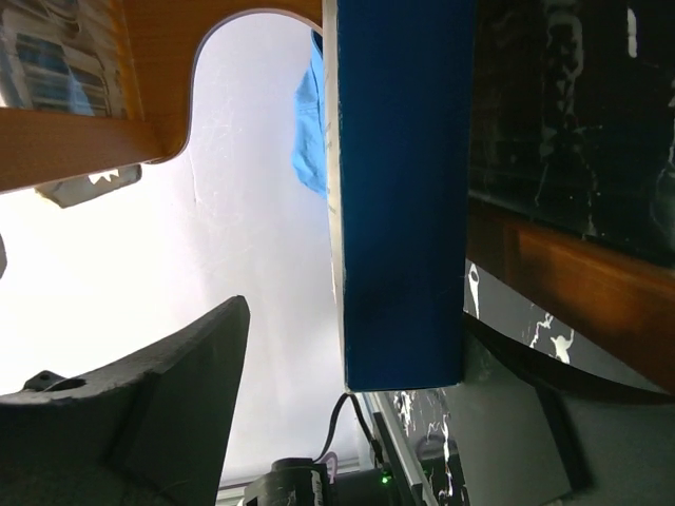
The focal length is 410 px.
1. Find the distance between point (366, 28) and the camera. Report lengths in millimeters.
About 86 mm
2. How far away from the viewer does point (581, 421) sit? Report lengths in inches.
About 2.2 in
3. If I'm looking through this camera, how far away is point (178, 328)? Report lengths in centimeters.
About 65.2 cm
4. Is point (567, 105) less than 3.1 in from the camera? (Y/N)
N
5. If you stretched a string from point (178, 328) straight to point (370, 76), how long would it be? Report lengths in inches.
About 25.2 in
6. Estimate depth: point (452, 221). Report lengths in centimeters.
About 9.7 cm
